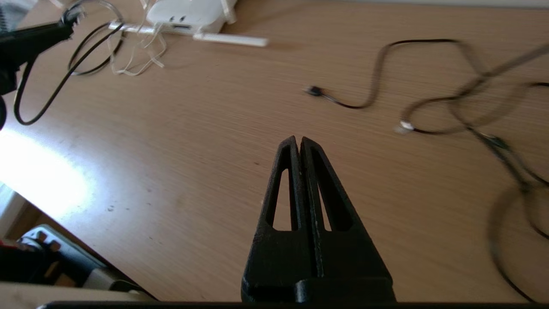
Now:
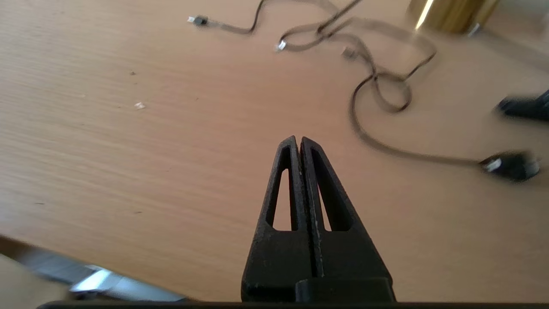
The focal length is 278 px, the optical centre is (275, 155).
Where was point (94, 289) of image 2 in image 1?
out of view
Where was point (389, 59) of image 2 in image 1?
out of view
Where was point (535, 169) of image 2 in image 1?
out of view
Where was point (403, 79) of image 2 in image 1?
out of view
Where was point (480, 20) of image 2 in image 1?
out of view
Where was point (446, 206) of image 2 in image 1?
out of view
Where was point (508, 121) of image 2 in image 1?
out of view
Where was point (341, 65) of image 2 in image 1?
[487, 160]
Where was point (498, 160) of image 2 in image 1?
out of view
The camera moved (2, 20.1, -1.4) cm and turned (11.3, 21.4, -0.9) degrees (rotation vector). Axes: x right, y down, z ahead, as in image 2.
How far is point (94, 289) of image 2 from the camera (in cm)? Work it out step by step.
Same point in image 1: out of view, so can't triangulate
Estimated depth ≈ 23.2 cm
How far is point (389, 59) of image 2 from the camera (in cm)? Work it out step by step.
Same point in image 1: out of view, so can't triangulate
Estimated depth ≈ 38.9 cm
